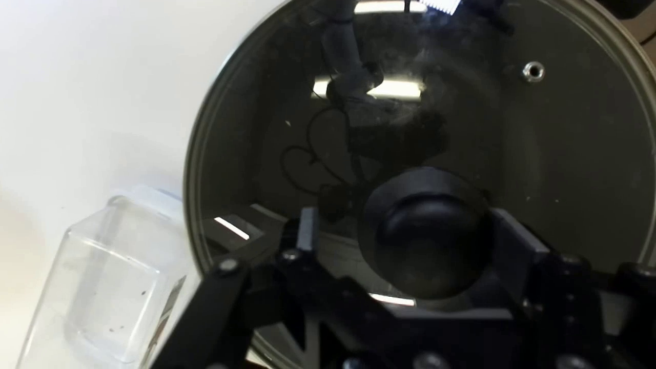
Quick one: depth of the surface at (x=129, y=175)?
0.331 m.

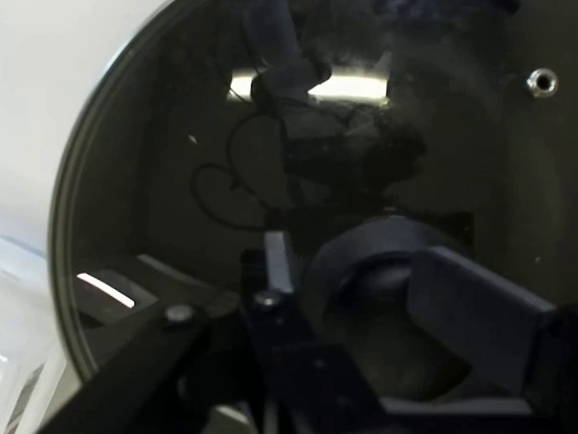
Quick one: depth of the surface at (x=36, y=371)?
0.298 m.

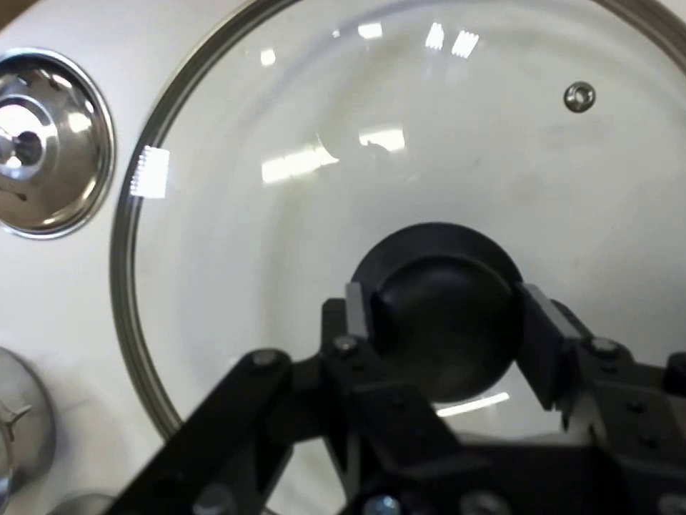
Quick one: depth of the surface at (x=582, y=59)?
0.209 m.

